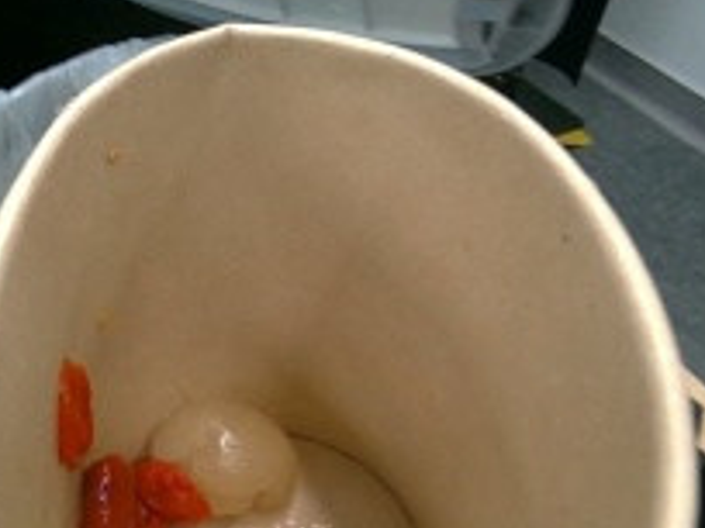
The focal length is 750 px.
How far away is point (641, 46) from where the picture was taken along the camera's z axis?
1764 millimetres

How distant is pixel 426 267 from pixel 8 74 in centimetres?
124.1

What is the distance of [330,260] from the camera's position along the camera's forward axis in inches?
5.42

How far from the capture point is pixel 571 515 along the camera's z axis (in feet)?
0.292

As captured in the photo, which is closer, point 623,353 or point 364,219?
point 623,353

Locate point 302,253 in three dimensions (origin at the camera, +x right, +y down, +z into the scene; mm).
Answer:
(-10, -2, 139)

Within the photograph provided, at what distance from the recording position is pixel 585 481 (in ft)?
0.286

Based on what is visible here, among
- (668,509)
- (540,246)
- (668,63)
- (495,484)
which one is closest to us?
(668,509)

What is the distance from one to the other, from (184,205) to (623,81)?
185.8 cm

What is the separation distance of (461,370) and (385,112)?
0.044m

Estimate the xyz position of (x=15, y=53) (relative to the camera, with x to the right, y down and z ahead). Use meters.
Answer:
(-0.547, -0.347, 1.154)

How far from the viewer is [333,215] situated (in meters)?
0.128

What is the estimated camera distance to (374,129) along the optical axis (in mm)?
108

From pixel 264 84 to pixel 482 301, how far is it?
0.141ft

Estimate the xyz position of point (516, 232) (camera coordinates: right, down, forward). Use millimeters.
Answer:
(20, -4, 98)

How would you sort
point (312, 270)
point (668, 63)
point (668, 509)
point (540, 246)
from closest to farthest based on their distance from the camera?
point (668, 509) → point (540, 246) → point (312, 270) → point (668, 63)

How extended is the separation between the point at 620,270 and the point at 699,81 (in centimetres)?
176.3

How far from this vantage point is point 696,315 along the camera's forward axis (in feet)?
4.488

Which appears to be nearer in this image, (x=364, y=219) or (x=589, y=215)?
(x=589, y=215)

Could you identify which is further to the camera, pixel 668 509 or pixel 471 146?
pixel 471 146

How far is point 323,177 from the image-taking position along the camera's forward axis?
121 mm

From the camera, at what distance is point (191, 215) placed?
0.123m

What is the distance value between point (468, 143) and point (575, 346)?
28 mm
